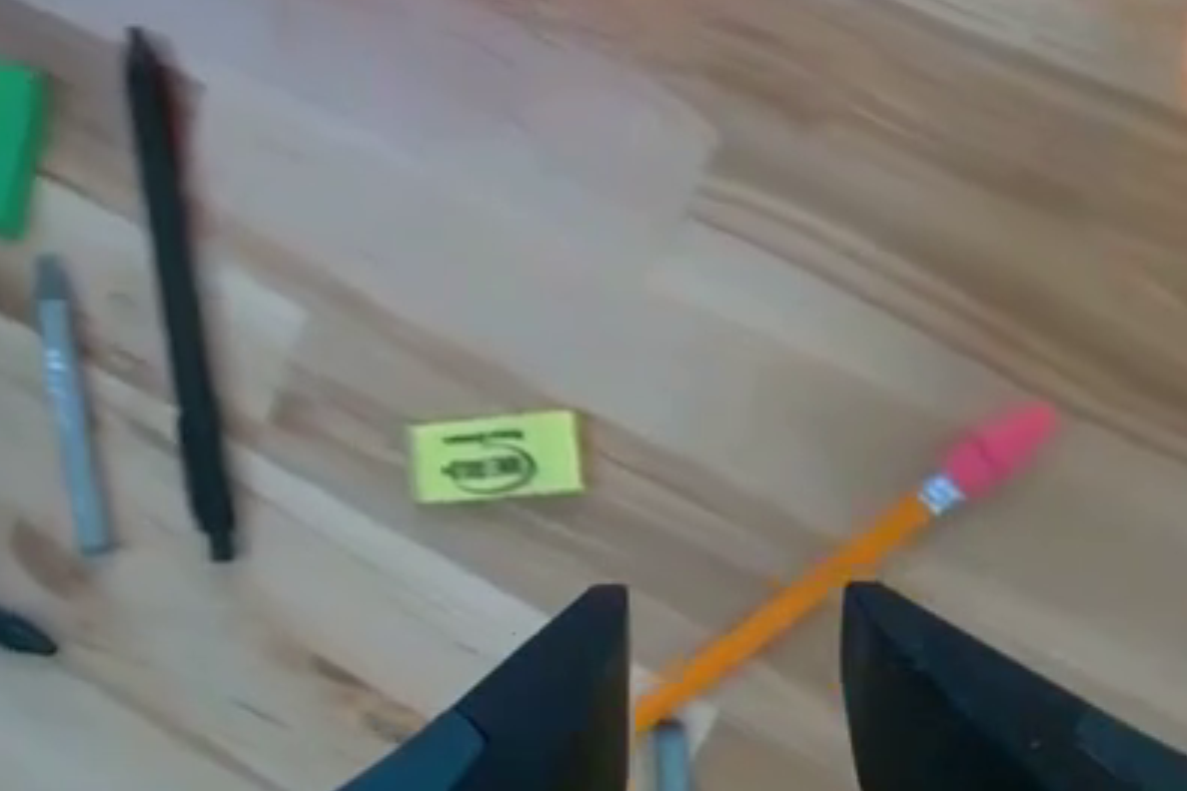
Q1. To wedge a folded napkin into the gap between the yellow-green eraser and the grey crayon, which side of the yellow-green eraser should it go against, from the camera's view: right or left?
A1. left

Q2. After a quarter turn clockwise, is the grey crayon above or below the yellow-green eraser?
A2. above

